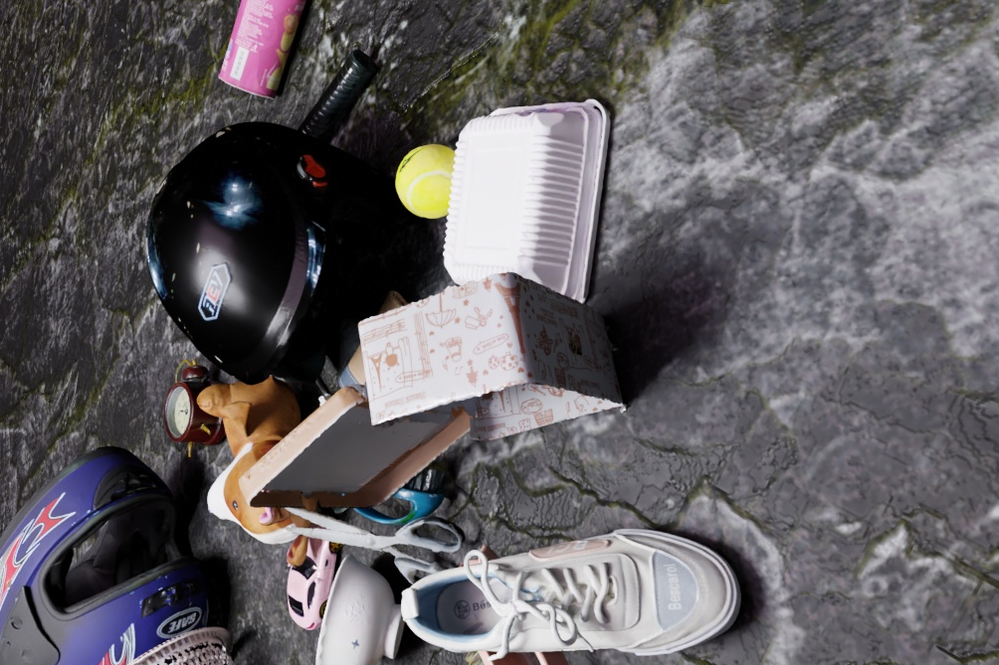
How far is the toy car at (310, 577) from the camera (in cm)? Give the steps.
Edge pixels: (318, 538), (295, 623)
Actual size ≈ 9.2 cm
Size in the image = √((318 - 295)² + (623 - 538)²) = 88 px
Focal length ≈ 910 px
Depth = focal length · actual size / size in the image = 910 · 9.2 / 88 = 95.1 cm
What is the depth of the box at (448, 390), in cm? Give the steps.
Edge pixels: (239, 482), (607, 334)
Actual size ≈ 30.3 cm
Size in the image = √((607 - 239)² + (482 - 334)²) = 397 px
Depth = focal length · actual size / size in the image = 910 · 30.3 / 397 = 69.5 cm
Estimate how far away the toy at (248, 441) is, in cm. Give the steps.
Edge pixels: (246, 383), (262, 541)
Actual size ≈ 16.4 cm
Size in the image = √((262 - 246)² + (541 - 383)²) = 159 px
Depth = focal length · actual size / size in the image = 910 · 16.4 / 159 = 93.9 cm
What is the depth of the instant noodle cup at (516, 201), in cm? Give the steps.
Edge pixels: (582, 101), (582, 302)
Actual size ≈ 16.6 cm
Size in the image = 302 - 101 = 201 px
Depth = focal length · actual size / size in the image = 910 · 16.6 / 201 = 75.2 cm
